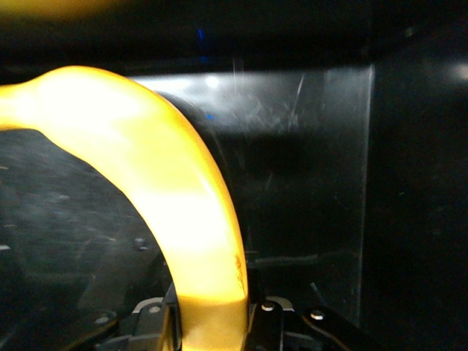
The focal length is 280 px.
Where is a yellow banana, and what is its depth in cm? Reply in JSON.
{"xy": [111, 122], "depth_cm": 9.6}
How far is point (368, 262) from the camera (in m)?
0.188
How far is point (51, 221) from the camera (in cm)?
17.8
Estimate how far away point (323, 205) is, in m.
0.184
